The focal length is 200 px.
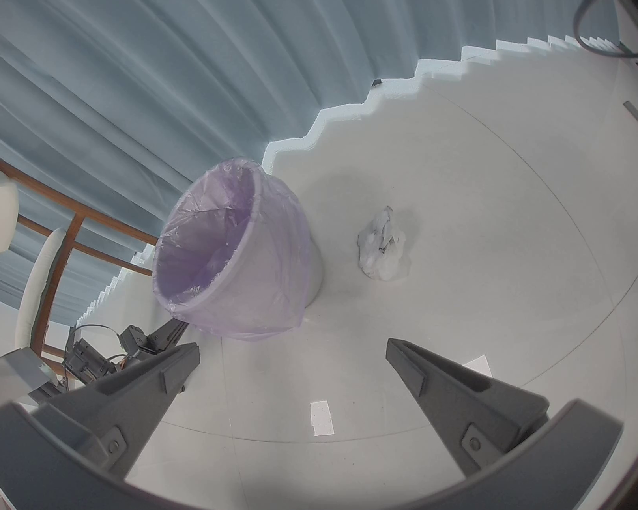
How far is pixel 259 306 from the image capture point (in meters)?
0.22

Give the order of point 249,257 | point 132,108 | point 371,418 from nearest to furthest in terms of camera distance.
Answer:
1. point 249,257
2. point 371,418
3. point 132,108

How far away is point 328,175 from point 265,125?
0.950 feet

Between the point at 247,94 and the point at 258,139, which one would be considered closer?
the point at 247,94

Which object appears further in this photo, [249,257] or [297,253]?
[297,253]

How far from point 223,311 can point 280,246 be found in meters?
0.10

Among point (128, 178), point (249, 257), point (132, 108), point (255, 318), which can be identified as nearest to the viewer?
point (249, 257)

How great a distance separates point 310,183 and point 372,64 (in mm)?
430

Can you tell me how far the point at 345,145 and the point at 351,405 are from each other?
57.3 cm

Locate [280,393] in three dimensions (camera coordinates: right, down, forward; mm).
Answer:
(-67, 267, 345)

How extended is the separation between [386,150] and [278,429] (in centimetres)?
64.0

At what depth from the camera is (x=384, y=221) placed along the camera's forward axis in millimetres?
289

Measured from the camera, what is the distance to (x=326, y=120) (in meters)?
0.56

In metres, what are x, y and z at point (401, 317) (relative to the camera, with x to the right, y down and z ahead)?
(0.134, 0.101, 0.315)

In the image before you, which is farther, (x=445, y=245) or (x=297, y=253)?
(x=445, y=245)

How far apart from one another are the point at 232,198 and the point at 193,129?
417mm

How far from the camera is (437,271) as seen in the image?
0.32 meters

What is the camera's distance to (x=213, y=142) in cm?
54.4

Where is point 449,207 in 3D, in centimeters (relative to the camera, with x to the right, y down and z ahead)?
(24.3, -8.4, 34.0)

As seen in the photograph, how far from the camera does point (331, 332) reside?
35.4cm

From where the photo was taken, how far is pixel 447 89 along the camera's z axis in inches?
16.58

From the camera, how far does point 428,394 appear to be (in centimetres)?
6.8

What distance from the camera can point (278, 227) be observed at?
0.719ft
